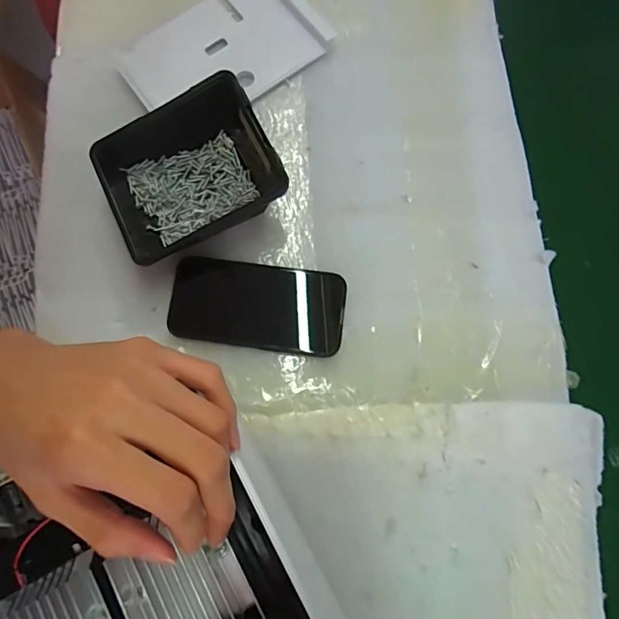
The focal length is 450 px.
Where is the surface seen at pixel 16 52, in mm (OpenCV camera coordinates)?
(-706, -620, 1008)

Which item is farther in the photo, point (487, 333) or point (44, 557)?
point (487, 333)

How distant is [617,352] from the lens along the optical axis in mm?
695

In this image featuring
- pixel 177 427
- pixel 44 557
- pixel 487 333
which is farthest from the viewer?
pixel 487 333

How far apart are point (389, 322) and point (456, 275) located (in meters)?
0.072

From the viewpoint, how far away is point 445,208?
0.428 metres

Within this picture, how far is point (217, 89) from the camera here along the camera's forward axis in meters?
0.384

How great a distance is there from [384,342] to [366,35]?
1.018 feet

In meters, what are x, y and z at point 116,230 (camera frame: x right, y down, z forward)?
(-0.181, -0.074, 0.403)

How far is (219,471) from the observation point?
192 millimetres

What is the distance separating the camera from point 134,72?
44.4 cm

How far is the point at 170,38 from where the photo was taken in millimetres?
454

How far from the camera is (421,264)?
0.419 m

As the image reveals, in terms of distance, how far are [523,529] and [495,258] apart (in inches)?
8.63

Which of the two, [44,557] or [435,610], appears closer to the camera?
[44,557]

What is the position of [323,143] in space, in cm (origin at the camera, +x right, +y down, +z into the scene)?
(1.1, -16.2, 44.4)

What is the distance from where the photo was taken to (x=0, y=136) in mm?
999

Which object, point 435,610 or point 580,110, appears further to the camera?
point 580,110

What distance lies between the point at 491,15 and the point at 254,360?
1.402ft

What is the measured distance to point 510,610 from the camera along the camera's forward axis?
1.199ft

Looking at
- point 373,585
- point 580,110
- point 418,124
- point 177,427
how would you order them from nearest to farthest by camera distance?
1. point 177,427
2. point 373,585
3. point 418,124
4. point 580,110

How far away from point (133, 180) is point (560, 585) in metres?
0.480

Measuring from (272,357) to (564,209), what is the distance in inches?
20.90
